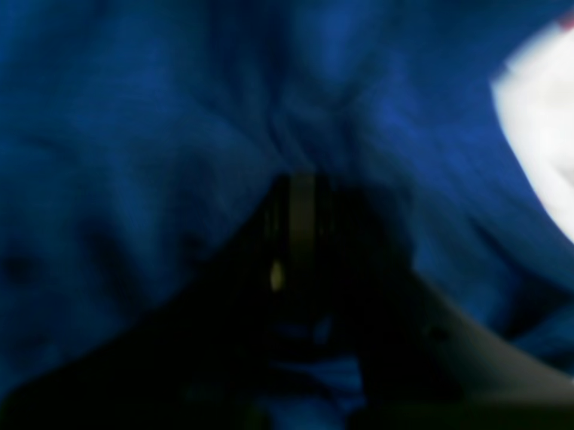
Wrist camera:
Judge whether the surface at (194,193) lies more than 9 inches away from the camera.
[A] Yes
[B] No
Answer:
B
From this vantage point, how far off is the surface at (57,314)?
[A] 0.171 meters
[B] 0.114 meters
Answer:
B
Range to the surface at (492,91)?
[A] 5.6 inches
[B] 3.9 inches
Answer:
B
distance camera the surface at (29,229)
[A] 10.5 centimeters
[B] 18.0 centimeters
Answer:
A
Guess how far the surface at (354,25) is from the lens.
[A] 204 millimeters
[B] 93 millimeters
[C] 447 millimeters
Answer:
B
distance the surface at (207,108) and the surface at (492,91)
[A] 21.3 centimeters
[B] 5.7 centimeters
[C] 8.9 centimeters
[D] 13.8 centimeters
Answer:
C
